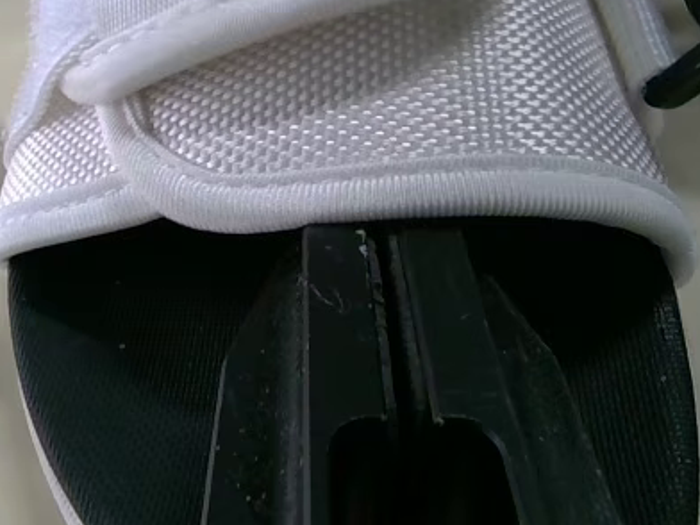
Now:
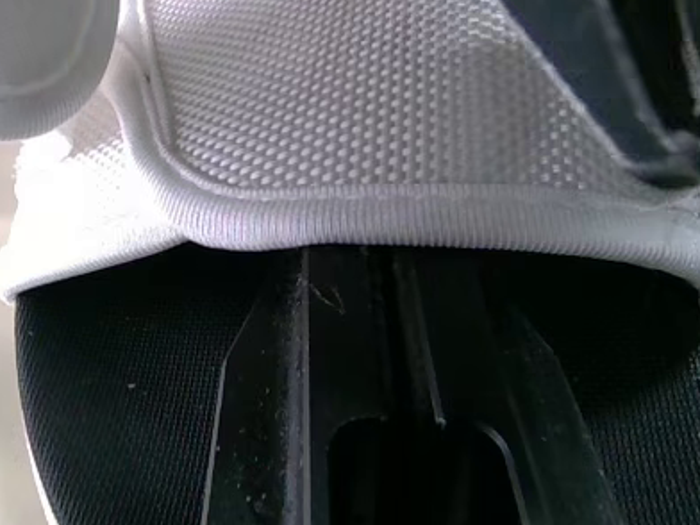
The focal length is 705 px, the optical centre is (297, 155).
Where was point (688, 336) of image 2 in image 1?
[653, 286]
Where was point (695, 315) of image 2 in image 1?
[660, 267]
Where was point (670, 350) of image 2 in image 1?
[632, 294]
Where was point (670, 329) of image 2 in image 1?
[633, 274]
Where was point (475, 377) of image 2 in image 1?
on the gripper
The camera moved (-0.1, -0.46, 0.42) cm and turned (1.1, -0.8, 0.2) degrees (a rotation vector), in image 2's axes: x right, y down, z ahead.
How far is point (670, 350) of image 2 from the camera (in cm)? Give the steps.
In image 1: (632, 294)
Lens distortion: small
Corrected for the turn = (632, 294) rotated by (-1.1, 0.8, -0.2) degrees = (646, 308)
Disparity in y = 308 - 350 = -42 px
Pixels from centre = 308 - 155 = 153 px
Depth = (focal length · move down - pixels from centre · move ahead) / disparity = (705 · (-0.46) - 153 · 0.42) / (-42) = (-324.3 - 64.26) / (-42) = -388.56 / (-42) = 9.3 cm
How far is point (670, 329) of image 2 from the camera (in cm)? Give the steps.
In image 1: (633, 274)
Lens distortion: small
Corrected for the turn = (633, 274) rotated by (-1.1, 0.8, -0.2) degrees = (647, 288)
Disparity in y = 288 - 329 = -41 px
Pixels from centre = 288 - 155 = 133 px
Depth = (focal length · move down - pixels from centre · move ahead) / disparity = (705 · (-0.46) - 133 · 0.42) / (-41) = (-324.3 - 55.86) / (-41) = -380.16 / (-41) = 9.3 cm
